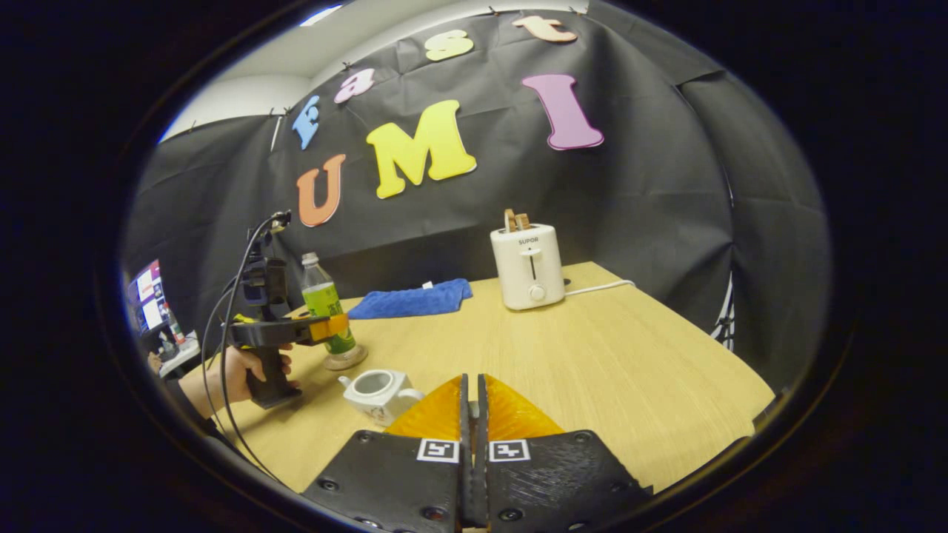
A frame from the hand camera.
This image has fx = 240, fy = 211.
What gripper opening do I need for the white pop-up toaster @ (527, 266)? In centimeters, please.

Somewhere near 12 centimeters.

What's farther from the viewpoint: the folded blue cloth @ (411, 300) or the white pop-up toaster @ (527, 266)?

Looks like the folded blue cloth.

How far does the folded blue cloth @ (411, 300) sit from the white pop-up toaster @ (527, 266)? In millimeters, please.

About 347 millimeters apart.

